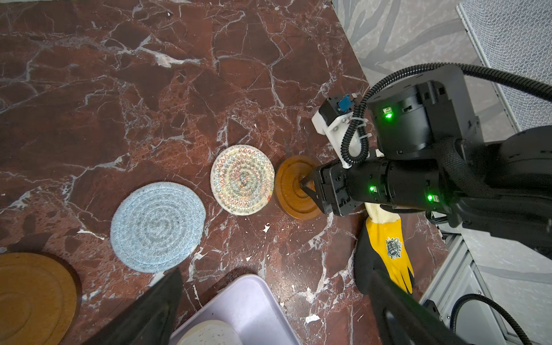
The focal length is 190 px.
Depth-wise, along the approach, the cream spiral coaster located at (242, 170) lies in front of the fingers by 21.8 centimetres.
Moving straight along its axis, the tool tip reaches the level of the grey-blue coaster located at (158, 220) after 14.0 centimetres.
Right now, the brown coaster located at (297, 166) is 26.7 centimetres from the gripper tips.
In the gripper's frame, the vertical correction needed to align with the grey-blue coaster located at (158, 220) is 7.9 centimetres down.
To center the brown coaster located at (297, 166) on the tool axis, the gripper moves 4.5 centimetres right and 6.1 centimetres down.
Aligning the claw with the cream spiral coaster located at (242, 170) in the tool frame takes 4.9 centimetres left and 5.0 centimetres down.
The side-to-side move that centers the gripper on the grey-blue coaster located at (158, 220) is 15.0 centimetres left.
